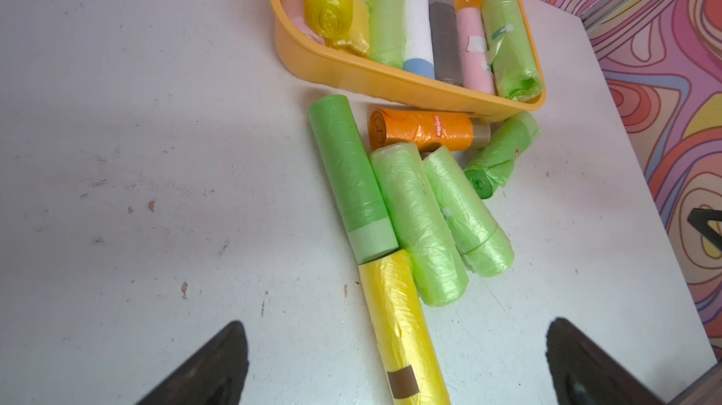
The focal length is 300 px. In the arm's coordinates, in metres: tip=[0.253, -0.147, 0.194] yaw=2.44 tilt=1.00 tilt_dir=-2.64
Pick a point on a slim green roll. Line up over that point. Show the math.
Slim green roll: pixel (424, 233)
Spot straight below the gripper: (282, 325)
Error right in the picture ≈ 0.104 m
Error up in the picture ≈ 0.071 m
Picture right, in the arm's axes = (cos(yaw), sin(yaw)) = (cos(2.44), sin(2.44)) = (-0.764, 0.645)
Picture up, in the arm's axes = (-sin(yaw), cos(yaw)) = (-0.645, -0.764)
Move = error right × picture right + error up × picture up = 0.104 × (-0.764, 0.645) + 0.071 × (-0.645, -0.764) = (-0.125, 0.013) m
Goal = tip + move = (0.253, -0.147) + (-0.125, 0.013) = (0.128, -0.134) m
Distance to move = √((-0.125)² + 0.013²) = 0.126 m
Already lined up (within 0.02 m)? 0.126 ≥ 0.02, so no
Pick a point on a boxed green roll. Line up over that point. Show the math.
Boxed green roll: pixel (363, 212)
Spot straight below the gripper: (282, 325)
Error right in the picture ≈ 0.049 m
Error up in the picture ≈ 0.085 m
Picture right, in the arm's axes = (cos(yaw), sin(yaw)) = (cos(2.44), sin(2.44)) = (-0.764, 0.645)
Picture up, in the arm's axes = (-sin(yaw), cos(yaw)) = (-0.645, -0.764)
Move = error right × picture right + error up × picture up = 0.049 × (-0.764, 0.645) + 0.085 × (-0.645, -0.764) = (-0.092, -0.033) m
Goal = tip + move = (0.253, -0.147) + (-0.092, -0.033) = (0.161, -0.180) m
Distance to move = √((-0.092)² + (-0.033)²) = 0.098 m
Already lined up (within 0.02 m)? 0.098 ≥ 0.02, so no
